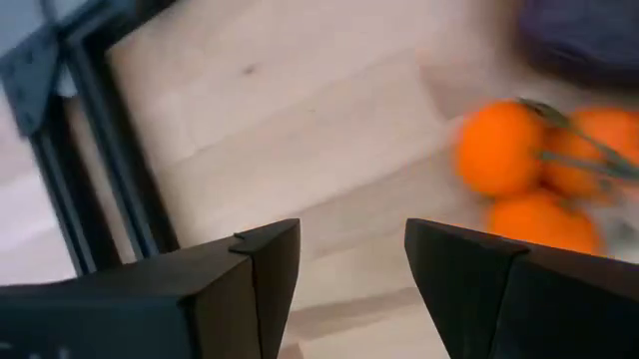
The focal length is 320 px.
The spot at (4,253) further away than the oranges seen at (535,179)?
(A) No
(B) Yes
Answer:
B
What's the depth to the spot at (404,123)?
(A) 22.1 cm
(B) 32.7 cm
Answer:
A
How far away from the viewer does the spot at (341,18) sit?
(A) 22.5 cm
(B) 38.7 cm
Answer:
A
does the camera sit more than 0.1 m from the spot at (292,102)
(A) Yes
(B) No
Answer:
A
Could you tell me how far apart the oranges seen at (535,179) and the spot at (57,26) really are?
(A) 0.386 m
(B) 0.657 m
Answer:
A
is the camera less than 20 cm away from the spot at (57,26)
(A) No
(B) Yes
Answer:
A
